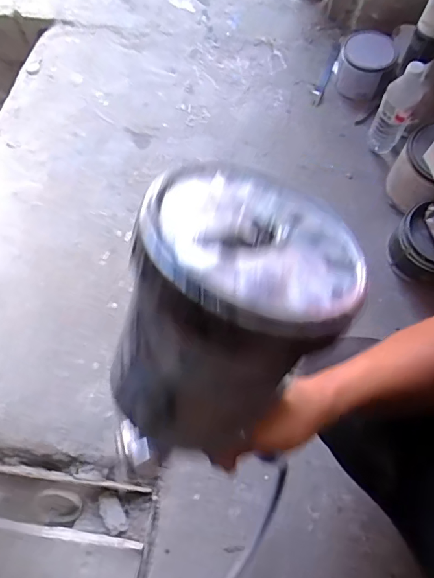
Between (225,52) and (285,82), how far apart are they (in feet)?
0.61

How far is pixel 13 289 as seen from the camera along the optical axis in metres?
0.88

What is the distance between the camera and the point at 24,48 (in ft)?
4.11

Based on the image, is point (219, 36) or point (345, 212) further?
point (219, 36)

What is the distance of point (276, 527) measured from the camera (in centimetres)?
72.9

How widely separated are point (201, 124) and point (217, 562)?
2.999 ft

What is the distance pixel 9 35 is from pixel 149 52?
43.7cm

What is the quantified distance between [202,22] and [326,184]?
1.943 feet

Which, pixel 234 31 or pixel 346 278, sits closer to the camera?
pixel 346 278

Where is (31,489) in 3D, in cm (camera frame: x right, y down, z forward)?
(-33.0, 35.7, 76.7)

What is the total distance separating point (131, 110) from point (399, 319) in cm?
78.7

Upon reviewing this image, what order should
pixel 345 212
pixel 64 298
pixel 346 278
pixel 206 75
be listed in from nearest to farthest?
pixel 346 278, pixel 64 298, pixel 345 212, pixel 206 75

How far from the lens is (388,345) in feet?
1.37

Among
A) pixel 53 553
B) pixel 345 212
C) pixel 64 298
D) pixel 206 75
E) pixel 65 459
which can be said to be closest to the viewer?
pixel 53 553

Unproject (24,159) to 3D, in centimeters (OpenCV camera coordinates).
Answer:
(-45.0, -30.2, 100.1)

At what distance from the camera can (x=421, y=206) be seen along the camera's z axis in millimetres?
847

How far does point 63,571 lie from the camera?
2.288ft

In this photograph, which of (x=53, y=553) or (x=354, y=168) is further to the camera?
(x=354, y=168)

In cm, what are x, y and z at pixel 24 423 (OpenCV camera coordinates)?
(-35.0, 24.5, 78.3)

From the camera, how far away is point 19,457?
78.0cm

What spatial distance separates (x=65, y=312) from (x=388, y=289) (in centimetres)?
67.2

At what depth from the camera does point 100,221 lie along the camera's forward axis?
951mm

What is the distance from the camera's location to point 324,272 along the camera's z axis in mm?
168
